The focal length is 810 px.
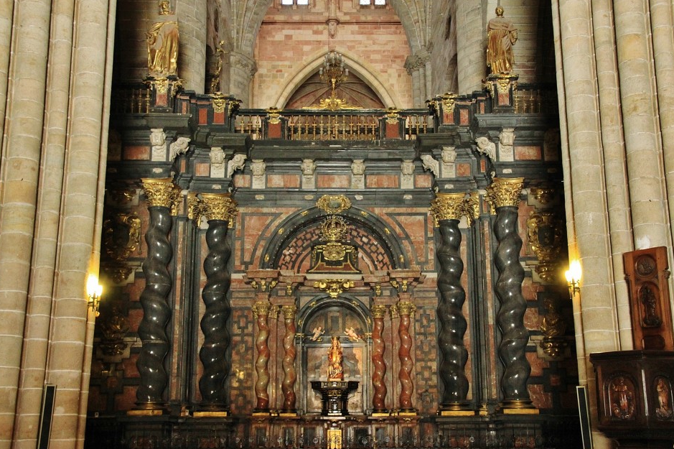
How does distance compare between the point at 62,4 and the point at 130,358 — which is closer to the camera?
the point at 62,4

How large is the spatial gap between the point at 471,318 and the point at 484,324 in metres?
0.45

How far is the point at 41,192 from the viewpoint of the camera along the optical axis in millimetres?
12070

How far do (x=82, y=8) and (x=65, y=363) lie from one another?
5.64 m

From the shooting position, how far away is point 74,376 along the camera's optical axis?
466 inches

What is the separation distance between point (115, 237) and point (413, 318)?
24.0 ft

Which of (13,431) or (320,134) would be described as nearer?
(13,431)

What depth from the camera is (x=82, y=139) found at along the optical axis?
12590mm

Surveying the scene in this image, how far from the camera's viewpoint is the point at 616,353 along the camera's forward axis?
33.6 ft

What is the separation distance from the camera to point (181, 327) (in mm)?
18764

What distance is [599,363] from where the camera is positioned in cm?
1053

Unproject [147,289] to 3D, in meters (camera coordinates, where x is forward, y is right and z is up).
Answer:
(18.37, -4.28, -1.46)

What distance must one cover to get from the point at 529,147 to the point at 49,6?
36.2ft

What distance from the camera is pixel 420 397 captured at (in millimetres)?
19120

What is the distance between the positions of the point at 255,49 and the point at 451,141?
19.6 m

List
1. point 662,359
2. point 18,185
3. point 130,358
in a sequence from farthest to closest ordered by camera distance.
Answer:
1. point 130,358
2. point 18,185
3. point 662,359

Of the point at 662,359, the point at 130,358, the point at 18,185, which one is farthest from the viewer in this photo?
the point at 130,358

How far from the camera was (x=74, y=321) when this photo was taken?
1200 cm

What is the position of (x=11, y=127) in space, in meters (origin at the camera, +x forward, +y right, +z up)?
(11.88, -4.74, 1.41)

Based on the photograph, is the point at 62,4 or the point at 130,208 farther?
the point at 130,208

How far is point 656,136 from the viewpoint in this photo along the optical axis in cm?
1171

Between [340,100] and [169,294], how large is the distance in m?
6.91

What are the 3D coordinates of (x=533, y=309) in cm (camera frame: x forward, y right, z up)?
(1858, 452, -196)
